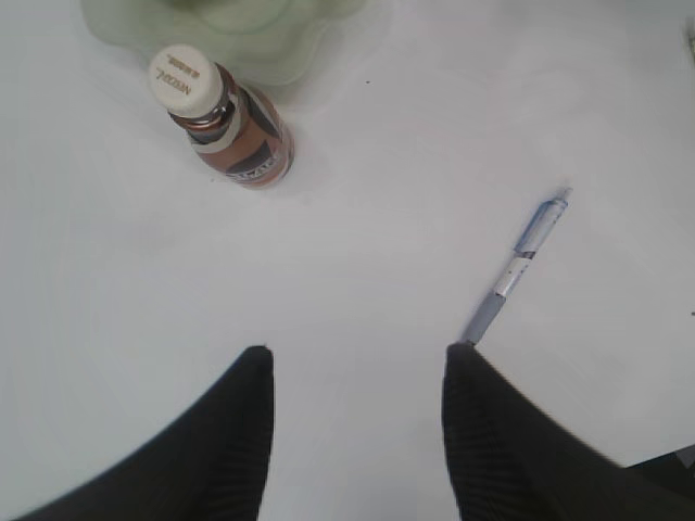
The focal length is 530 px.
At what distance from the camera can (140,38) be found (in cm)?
39.4

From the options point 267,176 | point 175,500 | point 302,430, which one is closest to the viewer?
point 175,500

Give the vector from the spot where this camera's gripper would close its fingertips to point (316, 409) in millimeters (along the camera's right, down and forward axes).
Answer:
(-27, 94, 283)

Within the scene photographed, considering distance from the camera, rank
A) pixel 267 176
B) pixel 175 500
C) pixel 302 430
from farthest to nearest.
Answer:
pixel 302 430 → pixel 267 176 → pixel 175 500

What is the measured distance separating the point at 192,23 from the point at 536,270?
0.33 meters

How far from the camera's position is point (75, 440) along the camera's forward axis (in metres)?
0.41

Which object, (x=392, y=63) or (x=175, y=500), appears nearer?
(x=175, y=500)

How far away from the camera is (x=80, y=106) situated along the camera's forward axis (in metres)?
0.43

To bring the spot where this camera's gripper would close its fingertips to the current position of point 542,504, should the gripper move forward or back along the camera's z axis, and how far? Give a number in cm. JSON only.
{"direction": "back", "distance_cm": 5.6}

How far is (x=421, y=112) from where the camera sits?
0.41 m

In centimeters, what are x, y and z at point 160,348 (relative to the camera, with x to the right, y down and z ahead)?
(-14.5, 8.1, 41.3)

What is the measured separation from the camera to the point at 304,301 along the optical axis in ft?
1.34

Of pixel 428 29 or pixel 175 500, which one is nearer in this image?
pixel 175 500

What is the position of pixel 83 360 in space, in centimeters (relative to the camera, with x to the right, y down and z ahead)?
(-20.5, 9.1, 41.7)

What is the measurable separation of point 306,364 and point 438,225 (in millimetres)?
145

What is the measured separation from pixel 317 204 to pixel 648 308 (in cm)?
25.5

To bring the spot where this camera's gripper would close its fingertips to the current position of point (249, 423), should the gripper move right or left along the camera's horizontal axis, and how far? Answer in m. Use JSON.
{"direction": "left", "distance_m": 0.020}

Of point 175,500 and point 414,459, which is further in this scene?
point 414,459

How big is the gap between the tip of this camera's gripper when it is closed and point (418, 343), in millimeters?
288

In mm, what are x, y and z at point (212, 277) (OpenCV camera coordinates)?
(-106, 26, 414)

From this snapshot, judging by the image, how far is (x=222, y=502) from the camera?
0.257 ft

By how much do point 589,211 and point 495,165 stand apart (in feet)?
0.25

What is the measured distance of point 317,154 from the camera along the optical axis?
41.4 cm

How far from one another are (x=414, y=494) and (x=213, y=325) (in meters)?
0.20

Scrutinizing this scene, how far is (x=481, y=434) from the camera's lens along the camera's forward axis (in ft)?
0.30

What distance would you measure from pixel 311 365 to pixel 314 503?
0.10 m

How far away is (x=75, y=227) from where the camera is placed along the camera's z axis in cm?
42.3
